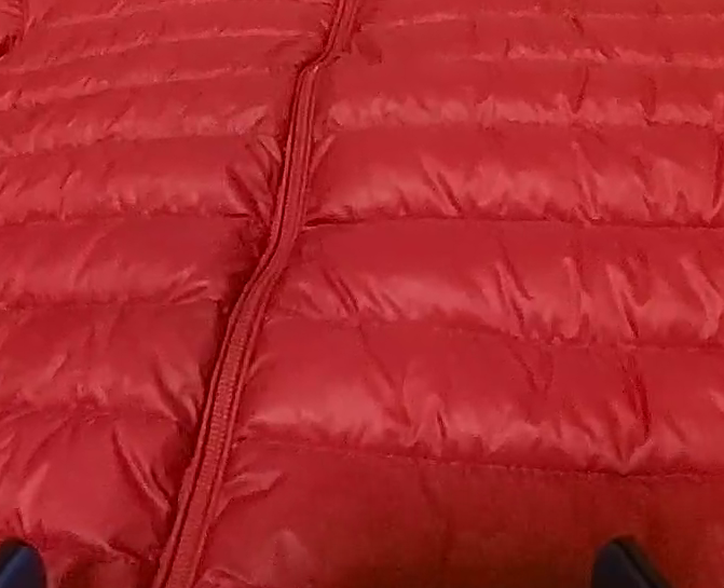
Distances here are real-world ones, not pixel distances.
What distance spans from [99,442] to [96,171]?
0.350 ft

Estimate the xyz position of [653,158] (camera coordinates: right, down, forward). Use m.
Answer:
(0.085, -0.041, 0.179)

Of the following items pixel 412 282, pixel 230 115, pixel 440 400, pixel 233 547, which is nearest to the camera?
pixel 233 547

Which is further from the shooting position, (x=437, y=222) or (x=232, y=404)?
(x=437, y=222)

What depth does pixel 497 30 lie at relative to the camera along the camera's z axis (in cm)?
22.6

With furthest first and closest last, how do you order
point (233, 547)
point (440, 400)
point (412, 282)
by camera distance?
point (412, 282) → point (440, 400) → point (233, 547)

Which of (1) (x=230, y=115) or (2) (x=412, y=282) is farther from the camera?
(1) (x=230, y=115)

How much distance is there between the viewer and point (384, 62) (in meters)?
0.224

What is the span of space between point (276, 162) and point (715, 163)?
134mm

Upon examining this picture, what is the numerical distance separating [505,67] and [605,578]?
0.166 meters

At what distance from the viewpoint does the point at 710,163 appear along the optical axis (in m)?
0.174

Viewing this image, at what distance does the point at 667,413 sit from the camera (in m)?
0.140

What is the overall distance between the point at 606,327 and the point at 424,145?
0.253ft

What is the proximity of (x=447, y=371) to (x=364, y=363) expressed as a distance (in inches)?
0.75

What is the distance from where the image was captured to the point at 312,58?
0.236 meters

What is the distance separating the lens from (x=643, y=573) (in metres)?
0.090

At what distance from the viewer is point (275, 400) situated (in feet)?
0.483

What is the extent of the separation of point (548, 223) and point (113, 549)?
0.134 m

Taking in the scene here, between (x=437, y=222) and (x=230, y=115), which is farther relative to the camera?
(x=230, y=115)

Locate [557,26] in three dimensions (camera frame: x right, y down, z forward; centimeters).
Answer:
(7.2, -9.9, 22.3)

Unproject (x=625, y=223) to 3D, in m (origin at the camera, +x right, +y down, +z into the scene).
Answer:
(0.072, -0.020, 0.172)

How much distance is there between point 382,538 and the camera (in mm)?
125

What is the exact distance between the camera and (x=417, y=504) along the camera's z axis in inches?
5.12
